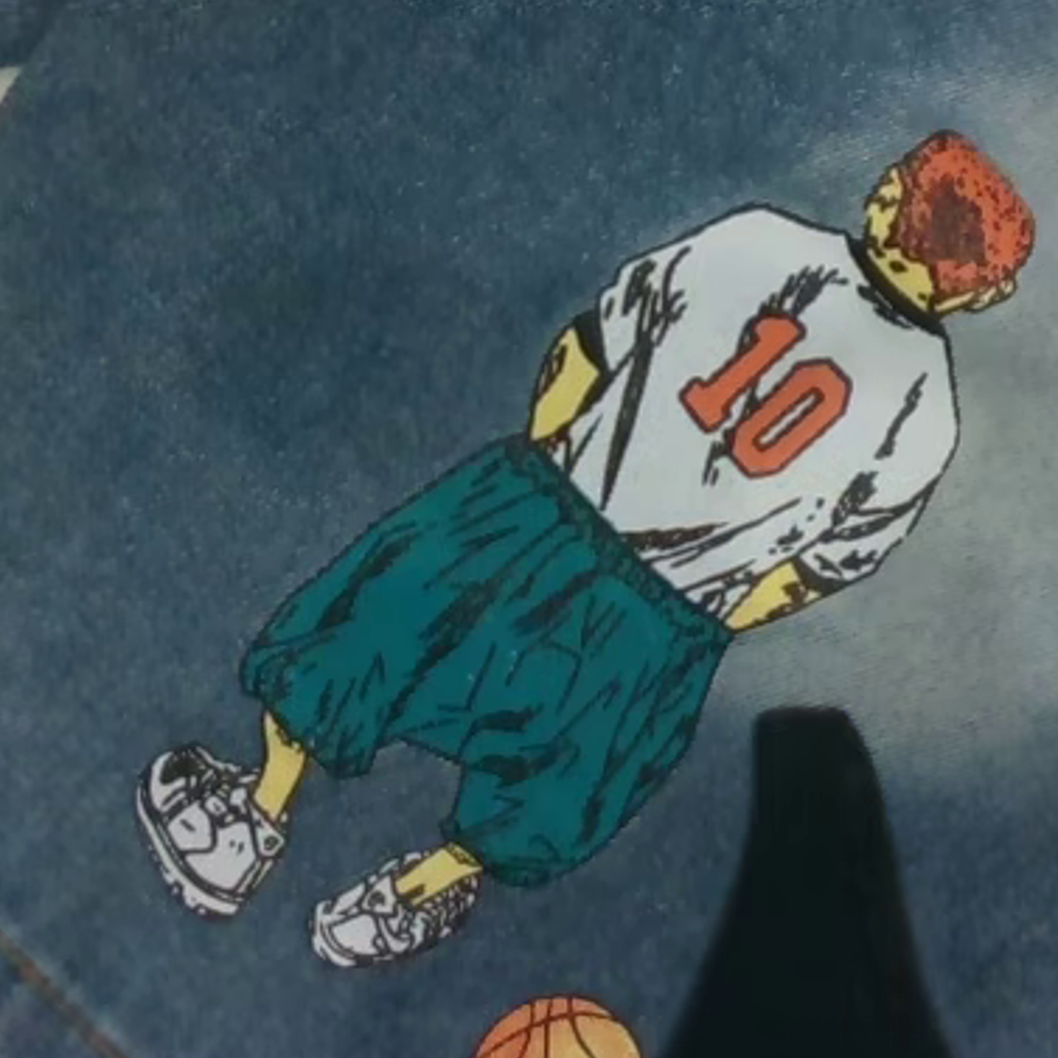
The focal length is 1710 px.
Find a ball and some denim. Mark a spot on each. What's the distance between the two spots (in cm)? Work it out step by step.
Ball: at (562, 1045), depth ≈ 26.3 cm
Denim: at (444, 29), depth ≈ 25.8 cm
Offset in the image plane ≈ 15.5 cm
Depth offset = 26.3 - 25.8 = 0.5 cm
Straight-line distance = √(offset in the image plane² + depth offset²) = √(15.5² + 0.5²) = 15.5 cm
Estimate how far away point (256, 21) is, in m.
0.258
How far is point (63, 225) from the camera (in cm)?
26.2
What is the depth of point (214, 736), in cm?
26.2
